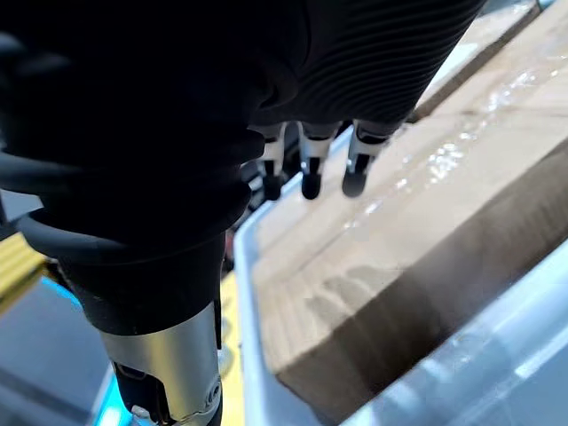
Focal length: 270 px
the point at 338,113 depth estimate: 9 centimetres
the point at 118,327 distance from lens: 7 centimetres
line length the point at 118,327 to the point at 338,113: 9 centimetres
